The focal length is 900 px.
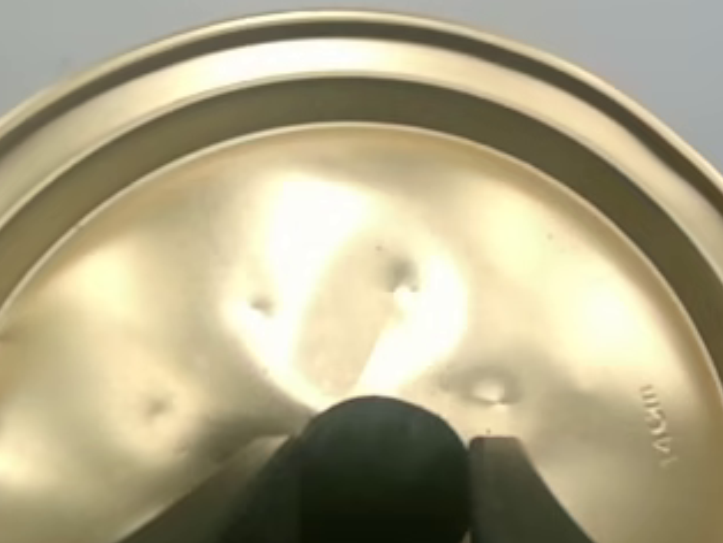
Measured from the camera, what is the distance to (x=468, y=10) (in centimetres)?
35.5

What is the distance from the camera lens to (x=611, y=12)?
35.4 cm

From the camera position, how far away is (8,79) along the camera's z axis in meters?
0.37

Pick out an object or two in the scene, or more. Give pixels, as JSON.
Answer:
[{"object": "lid", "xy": [305, 233]}]

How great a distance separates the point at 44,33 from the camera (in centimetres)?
36.6
